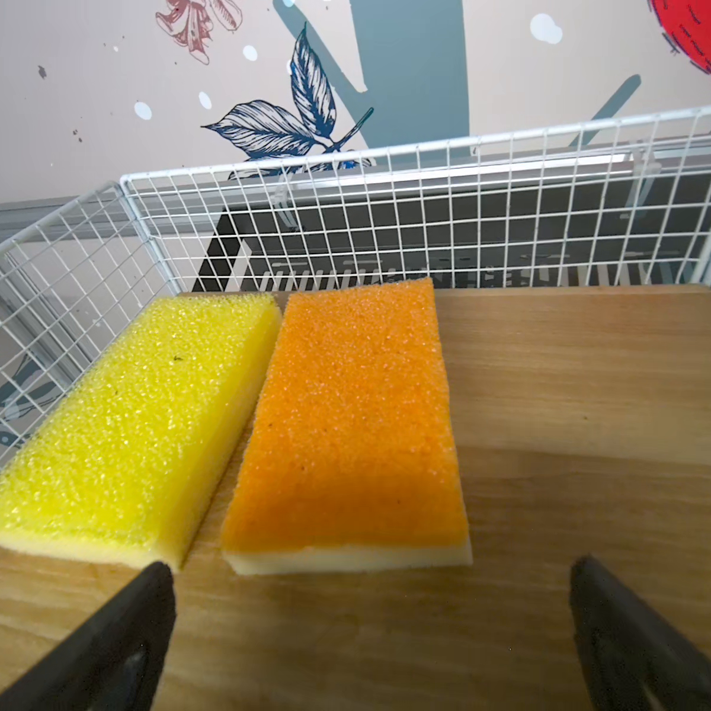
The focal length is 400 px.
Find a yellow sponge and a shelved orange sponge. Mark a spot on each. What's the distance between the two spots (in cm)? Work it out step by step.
Yellow sponge: pixel (102, 495), depth ≈ 12.5 cm
Shelved orange sponge: pixel (347, 490), depth ≈ 11.5 cm
Offset across the image ≈ 7.7 cm
Depth offset = 12.5 − 11.5 = 1.0 cm
Distance = √(offset across the image² + depth offset²) = √(7.7² + 1.0²) = 7.8 cm
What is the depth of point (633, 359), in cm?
15.9
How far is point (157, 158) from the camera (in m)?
0.418
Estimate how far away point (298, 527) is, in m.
0.109
